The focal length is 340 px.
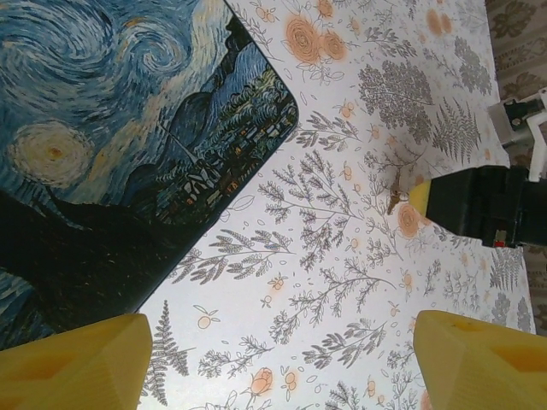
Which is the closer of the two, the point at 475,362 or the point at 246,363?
the point at 475,362

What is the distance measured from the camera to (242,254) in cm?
24.8

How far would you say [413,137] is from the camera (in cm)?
41.0

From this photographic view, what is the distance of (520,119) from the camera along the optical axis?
25.7 centimetres

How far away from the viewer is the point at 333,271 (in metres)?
0.305

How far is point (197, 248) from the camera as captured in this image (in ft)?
0.742

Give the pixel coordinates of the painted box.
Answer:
(128,128)

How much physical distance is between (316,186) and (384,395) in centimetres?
22.1

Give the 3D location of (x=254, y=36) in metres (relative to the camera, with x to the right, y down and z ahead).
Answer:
(-0.014, -0.137, 0.271)

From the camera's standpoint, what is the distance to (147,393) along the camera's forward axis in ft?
0.642

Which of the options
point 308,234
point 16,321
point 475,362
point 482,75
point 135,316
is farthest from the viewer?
point 482,75

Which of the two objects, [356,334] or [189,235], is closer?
[189,235]

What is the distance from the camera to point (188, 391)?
212 mm

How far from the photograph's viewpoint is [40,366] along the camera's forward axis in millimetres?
71

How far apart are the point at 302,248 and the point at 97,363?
22.6cm

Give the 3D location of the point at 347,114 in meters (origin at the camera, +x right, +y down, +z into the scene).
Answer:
(0.078, -0.093, 0.343)

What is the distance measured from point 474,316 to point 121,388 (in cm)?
52.2

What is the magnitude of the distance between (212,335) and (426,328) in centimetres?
17.3
